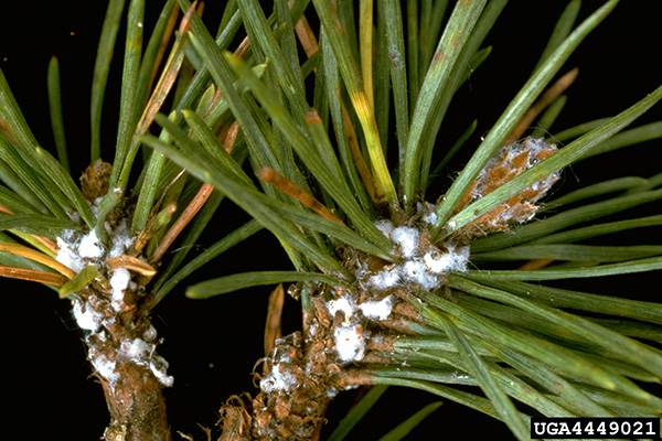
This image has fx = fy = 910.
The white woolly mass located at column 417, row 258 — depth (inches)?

Roughly 4.1 in.

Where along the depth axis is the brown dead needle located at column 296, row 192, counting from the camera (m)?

0.092 m, roughly.

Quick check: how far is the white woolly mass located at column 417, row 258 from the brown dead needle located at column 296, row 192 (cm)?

Roughly 2.0 cm.

